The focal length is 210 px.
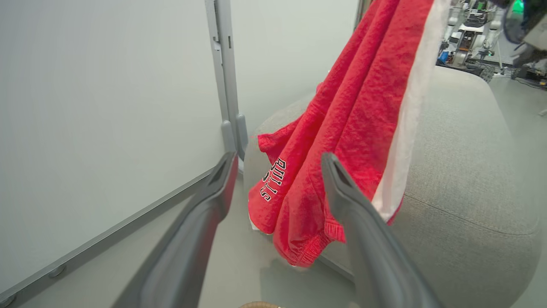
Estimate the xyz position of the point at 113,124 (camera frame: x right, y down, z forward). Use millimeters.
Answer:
(-402, -94, 503)

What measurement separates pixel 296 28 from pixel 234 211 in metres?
0.79

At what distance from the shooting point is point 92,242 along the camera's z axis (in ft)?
1.87

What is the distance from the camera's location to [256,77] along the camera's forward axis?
810 mm

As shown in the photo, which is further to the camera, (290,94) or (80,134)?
(290,94)

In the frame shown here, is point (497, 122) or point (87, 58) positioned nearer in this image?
point (87, 58)

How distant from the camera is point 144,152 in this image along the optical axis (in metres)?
0.59

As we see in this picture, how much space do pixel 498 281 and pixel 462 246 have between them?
0.08m

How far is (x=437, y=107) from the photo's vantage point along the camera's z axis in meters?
0.53

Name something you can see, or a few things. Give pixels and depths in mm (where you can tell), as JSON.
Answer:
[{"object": "hanging red garment", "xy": [354, 119]}, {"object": "grey seat", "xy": [461, 171], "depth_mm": 342}, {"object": "pale wall panel", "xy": [107, 107], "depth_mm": 479}]

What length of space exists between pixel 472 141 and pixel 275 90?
714 millimetres

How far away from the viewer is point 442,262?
312 mm

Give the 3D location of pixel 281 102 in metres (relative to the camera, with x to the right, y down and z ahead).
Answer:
(0.034, -0.284, 0.993)

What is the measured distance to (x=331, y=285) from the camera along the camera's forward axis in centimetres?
54.7

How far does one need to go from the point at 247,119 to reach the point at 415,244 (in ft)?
2.31

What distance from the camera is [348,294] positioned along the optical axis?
0.53 meters

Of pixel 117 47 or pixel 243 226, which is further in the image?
pixel 243 226

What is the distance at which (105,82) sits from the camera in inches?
18.01
